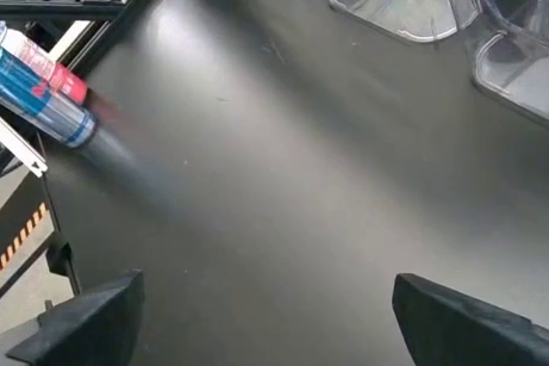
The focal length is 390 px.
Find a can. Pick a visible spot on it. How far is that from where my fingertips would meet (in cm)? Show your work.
Where the fingertips would meet: pixel (268, 283), depth ≈ 10.9 cm
Can: pixel (0, 75), depth ≈ 41.0 cm
Forward = object depth − fingertip depth = 41.0 − 10.9 = 30.1 cm
Right of the fingertips ≈ -25.9 cm
Down from the fingertips ≈ -17.1 cm
Straight-line distance = √(forward² + right² + down²) = √(30.1² + (-25.9)² + (-17.1)²) = 43.2 cm
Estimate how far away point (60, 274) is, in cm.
42.9
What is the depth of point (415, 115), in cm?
26.5
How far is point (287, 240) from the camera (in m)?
0.28
